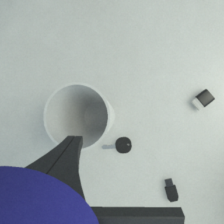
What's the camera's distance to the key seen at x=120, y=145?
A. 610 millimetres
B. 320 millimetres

B.

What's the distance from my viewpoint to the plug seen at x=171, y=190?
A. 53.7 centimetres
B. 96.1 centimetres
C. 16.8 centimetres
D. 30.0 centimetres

D.

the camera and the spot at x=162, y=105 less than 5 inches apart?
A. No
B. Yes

A.

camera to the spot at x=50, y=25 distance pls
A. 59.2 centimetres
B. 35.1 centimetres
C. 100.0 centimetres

B.

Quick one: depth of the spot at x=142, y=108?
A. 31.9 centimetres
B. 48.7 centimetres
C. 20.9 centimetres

A.

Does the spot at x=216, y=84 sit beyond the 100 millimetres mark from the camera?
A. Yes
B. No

A.

